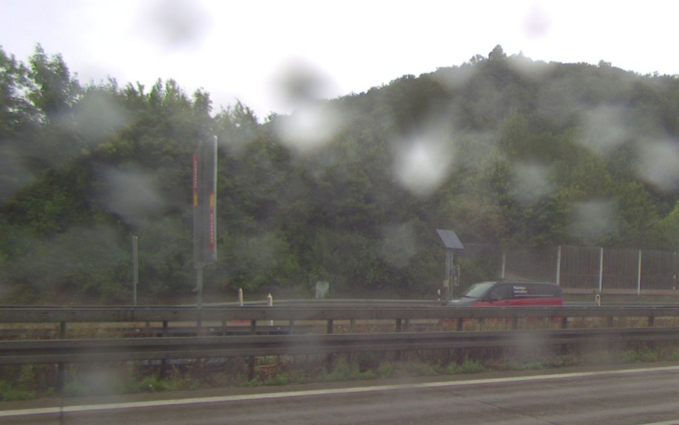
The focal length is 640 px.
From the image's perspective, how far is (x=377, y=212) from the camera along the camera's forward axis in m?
40.1

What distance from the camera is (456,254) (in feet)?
145

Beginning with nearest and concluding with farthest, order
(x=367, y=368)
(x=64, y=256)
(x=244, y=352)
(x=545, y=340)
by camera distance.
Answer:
(x=244, y=352) → (x=367, y=368) → (x=545, y=340) → (x=64, y=256)

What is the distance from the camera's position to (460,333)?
38.3 feet

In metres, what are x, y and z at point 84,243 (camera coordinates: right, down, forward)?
(-12.14, 1.57, 33.47)

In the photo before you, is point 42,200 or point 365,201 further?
point 365,201

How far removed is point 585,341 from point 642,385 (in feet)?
15.3

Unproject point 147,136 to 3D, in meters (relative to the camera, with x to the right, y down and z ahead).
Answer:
(-9.54, -3.60, 35.24)

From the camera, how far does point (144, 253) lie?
33.4 meters

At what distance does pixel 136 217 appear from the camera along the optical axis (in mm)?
35237

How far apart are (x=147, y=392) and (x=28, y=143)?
93.5 ft

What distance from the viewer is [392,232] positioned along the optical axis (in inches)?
1671

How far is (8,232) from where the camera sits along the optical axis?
32728mm

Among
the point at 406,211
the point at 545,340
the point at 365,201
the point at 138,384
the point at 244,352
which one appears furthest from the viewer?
the point at 406,211

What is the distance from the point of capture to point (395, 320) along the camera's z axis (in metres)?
11.5

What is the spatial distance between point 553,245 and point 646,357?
1267 inches

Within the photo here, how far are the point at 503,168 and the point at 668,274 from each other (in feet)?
53.9

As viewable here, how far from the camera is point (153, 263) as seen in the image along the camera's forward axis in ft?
109

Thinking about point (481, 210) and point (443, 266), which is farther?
point (481, 210)

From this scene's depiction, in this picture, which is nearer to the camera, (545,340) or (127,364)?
(127,364)

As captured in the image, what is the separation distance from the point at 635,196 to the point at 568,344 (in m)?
38.7

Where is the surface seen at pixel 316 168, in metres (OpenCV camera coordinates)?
(-1.20, -2.35, 37.87)

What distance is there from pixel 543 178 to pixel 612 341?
32006 millimetres
